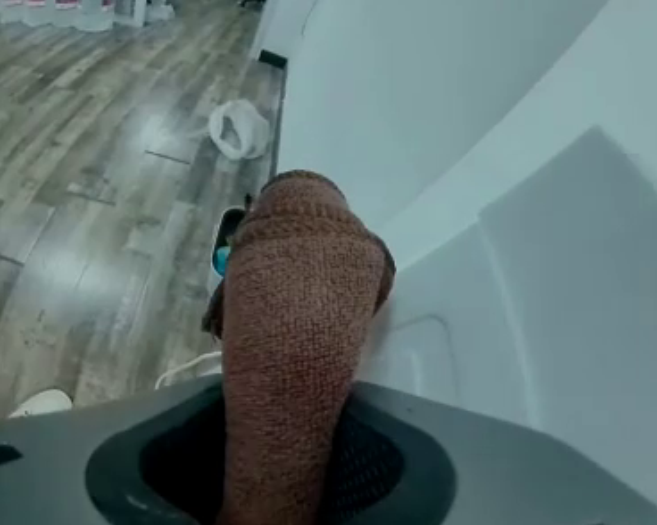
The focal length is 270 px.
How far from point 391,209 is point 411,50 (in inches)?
10.53

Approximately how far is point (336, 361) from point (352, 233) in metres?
0.040

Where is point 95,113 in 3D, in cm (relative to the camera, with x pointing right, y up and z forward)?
(-100.8, 66.4, 81.1)

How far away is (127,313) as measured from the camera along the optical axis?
631 mm

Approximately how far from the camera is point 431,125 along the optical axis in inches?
11.88

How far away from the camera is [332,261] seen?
81 mm

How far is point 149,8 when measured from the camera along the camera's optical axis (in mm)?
1267

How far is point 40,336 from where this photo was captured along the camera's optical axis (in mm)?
465

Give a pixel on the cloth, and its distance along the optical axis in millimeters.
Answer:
[293, 309], 75 millimeters

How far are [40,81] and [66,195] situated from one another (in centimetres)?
86.6

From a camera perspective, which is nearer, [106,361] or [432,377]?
[432,377]

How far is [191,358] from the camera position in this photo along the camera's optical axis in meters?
0.682

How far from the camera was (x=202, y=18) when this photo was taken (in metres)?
1.678

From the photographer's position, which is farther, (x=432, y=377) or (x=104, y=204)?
(x=104, y=204)

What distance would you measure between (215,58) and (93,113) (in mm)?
1000

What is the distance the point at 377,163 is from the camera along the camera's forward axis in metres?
0.394

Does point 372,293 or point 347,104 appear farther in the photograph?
point 347,104

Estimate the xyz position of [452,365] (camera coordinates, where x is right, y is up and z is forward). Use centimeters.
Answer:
(4.1, -3.3, 8.5)
